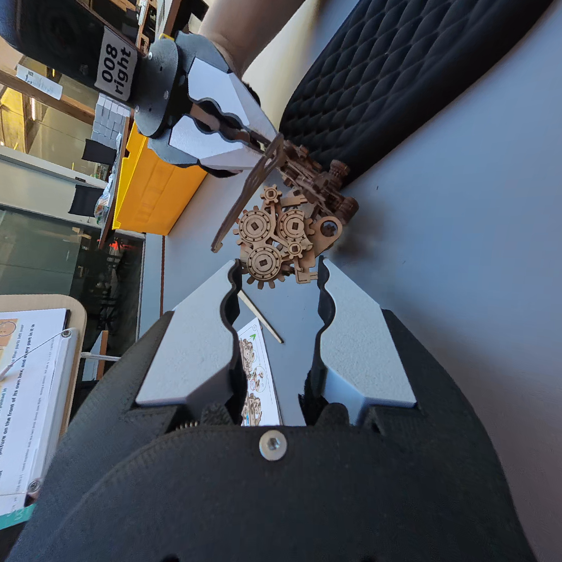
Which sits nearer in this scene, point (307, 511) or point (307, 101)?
point (307, 511)

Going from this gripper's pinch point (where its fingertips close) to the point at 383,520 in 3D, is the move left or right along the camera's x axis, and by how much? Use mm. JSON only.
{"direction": "right", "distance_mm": 18}

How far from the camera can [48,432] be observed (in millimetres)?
314

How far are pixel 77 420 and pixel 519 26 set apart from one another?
235 millimetres

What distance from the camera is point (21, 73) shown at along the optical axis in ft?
9.936

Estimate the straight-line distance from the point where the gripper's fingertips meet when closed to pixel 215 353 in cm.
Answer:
8.8

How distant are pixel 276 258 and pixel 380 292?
72 millimetres

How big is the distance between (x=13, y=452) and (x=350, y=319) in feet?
1.562

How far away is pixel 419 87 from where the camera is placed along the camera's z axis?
0.444 ft

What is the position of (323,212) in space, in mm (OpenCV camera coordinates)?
(26, -41, 144)

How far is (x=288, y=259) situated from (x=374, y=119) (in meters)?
0.110

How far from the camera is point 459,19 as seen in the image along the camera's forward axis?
0.123m

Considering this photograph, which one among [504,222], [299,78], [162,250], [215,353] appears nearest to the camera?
[215,353]

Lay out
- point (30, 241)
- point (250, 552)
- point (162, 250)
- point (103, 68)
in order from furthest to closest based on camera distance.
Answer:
point (30, 241) > point (162, 250) > point (103, 68) > point (250, 552)

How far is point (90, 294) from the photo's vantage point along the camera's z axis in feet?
12.404

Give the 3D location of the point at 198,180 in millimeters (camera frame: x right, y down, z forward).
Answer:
(-148, -180, 423)

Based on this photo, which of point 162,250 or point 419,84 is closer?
point 419,84

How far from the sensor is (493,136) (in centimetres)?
12.1

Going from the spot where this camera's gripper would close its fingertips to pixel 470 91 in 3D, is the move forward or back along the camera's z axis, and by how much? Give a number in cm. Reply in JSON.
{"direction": "back", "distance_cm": 2.1}

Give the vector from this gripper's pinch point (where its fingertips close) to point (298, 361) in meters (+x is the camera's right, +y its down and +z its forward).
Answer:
(0.015, 0.080, 0.041)

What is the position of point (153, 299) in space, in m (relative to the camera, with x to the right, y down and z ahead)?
(-0.299, 0.044, 0.553)

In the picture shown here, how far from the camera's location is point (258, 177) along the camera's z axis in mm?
136

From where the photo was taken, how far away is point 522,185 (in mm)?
110

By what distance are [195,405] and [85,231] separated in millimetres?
5322

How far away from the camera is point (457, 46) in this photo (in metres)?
0.122

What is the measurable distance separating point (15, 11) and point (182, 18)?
155.7 cm

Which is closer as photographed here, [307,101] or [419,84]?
[419,84]
